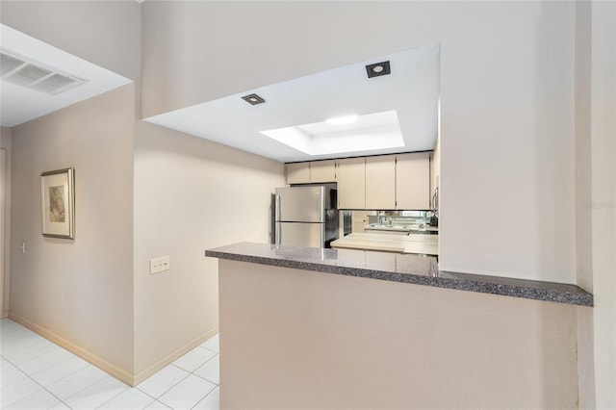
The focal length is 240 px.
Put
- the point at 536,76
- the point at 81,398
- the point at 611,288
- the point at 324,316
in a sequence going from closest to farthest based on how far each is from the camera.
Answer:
the point at 611,288
the point at 536,76
the point at 324,316
the point at 81,398

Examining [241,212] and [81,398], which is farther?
[241,212]

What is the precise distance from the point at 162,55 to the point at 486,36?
6.51ft

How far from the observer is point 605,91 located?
2.30ft

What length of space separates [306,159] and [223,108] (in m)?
1.91

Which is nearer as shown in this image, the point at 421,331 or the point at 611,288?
the point at 611,288

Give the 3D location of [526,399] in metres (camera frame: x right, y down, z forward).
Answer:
(0.79, 0.70, 0.86)

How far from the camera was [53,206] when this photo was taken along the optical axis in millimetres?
2297

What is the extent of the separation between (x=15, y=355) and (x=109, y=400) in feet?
4.32

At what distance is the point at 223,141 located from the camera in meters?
2.53

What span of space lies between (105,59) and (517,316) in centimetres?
265

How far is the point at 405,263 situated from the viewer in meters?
1.08

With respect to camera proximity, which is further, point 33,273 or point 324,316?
point 33,273

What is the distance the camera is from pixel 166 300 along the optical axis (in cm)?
204

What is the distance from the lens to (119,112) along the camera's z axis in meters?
1.86

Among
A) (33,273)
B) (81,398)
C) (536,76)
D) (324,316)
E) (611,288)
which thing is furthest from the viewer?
(33,273)

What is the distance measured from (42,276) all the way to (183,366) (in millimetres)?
1805

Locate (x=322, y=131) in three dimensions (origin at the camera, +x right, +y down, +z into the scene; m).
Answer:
(0.20, -0.98, 3.16)

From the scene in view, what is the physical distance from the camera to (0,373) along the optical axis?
191 centimetres

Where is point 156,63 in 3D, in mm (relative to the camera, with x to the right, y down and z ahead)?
(-1120, -1049, 1758)

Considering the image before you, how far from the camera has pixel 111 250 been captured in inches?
74.6

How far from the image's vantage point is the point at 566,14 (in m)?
0.82

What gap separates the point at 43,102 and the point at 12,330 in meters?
2.41
